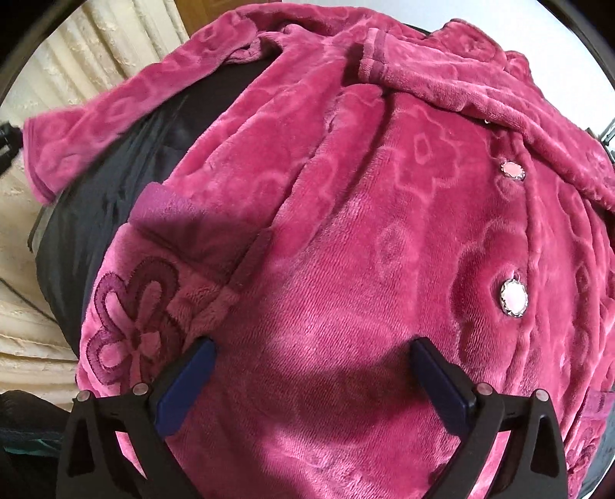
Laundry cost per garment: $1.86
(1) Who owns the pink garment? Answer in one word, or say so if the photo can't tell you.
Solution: Unknown
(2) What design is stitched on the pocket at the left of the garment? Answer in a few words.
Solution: A flower with darker outlines
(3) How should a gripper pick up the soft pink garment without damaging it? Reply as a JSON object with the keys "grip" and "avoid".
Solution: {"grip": "pinch a fold of the fabric gently and lift slowly", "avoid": "pulling on the buttons"}
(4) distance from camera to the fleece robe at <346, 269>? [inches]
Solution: 3.9 in
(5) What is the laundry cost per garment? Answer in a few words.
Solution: $1.86 per garment
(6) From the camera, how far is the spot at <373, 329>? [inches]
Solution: 3.7 in
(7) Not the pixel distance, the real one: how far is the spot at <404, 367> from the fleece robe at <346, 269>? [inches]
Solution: 2.0 in
